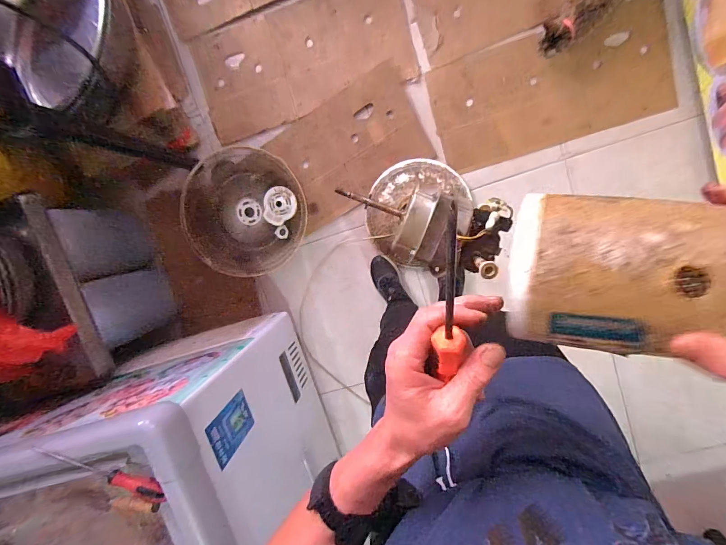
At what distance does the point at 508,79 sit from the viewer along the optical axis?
116.6 centimetres

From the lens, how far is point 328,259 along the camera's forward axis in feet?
4.199

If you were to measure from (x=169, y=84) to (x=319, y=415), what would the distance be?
125.1 centimetres

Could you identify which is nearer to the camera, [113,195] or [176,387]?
[176,387]

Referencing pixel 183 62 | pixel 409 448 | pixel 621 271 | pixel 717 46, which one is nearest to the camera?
pixel 621 271

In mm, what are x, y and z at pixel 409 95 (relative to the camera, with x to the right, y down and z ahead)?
(158, -600, 1207)

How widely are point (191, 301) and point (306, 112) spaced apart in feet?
2.864

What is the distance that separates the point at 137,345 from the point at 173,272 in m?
0.298

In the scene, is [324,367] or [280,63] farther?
[324,367]

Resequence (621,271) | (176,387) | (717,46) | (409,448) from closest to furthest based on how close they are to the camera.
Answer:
(621,271)
(409,448)
(176,387)
(717,46)

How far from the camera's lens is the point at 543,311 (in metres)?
0.252

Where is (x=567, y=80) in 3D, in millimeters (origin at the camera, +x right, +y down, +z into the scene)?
(669, -631, 1169)

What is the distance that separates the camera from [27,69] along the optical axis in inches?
44.12

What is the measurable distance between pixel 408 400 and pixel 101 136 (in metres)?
1.252

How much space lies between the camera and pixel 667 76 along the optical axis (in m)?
1.113

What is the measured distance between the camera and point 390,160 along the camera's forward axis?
127.1cm

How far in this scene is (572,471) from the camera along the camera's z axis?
13.61 inches

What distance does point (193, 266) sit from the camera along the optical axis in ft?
4.781

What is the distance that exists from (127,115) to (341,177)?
697 mm

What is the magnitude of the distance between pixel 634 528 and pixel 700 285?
0.630 ft

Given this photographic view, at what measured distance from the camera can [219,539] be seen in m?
0.673

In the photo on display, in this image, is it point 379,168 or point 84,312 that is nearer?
point 84,312

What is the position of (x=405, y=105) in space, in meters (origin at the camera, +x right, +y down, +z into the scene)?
(0.145, -0.574, 1.223)
